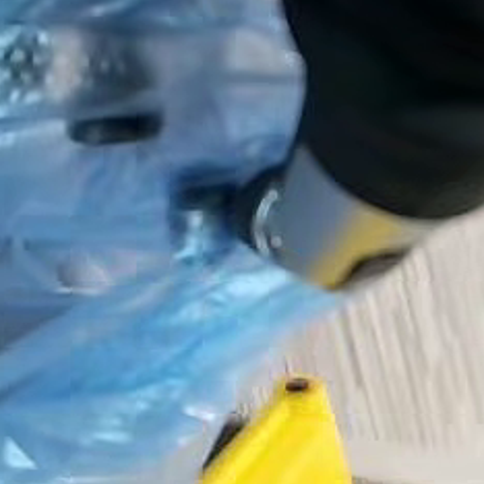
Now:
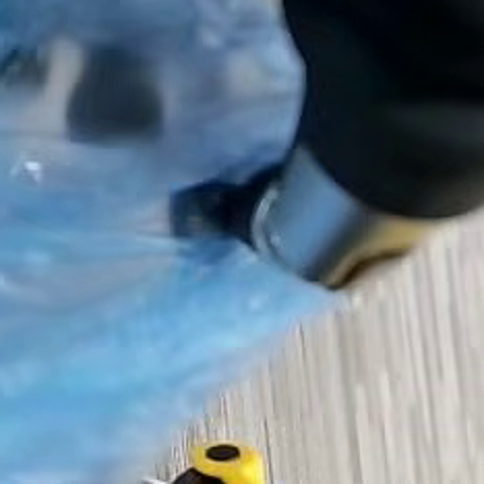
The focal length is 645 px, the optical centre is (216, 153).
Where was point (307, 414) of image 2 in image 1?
[311, 334]
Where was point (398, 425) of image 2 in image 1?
[386, 328]
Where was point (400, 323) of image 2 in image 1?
hidden
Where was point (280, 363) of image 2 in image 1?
hidden
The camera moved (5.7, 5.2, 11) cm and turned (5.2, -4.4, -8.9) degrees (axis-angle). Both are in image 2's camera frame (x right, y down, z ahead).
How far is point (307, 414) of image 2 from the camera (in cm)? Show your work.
Same point in image 1: (311, 334)
Lens distortion: small
With the camera's turn undone = (311, 334) rotated by (-5.2, 4.4, 8.9) degrees = (331, 419)
Parallax in x = 331 - 307 = 24 px
Pixels from centre = 331 - 216 = 115 px
Depth = (focal length * move right - pixels from centre * move ahead) / parallax = (645 * 5.7 - 115 * 11) / 24 = (3676.5 - 1265) / 24 = 2411.5 / 24 = 100.5 cm
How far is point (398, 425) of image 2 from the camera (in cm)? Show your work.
Same point in image 1: (386, 328)
Lens distortion: small
With the camera's turn undone = (386, 328) rotated by (-5.2, 4.4, 8.9) degrees = (411, 427)
Parallax in x = 411 - 398 = 13 px
Pixels from centre = 411 - 216 = 195 px
Depth = (focal length * move right - pixels from centre * move ahead) / parallax = (645 * 5.7 - 195 * 11) / 13 = (3676.5 - 2145) / 13 = 1531.5 / 13 = 117.8 cm
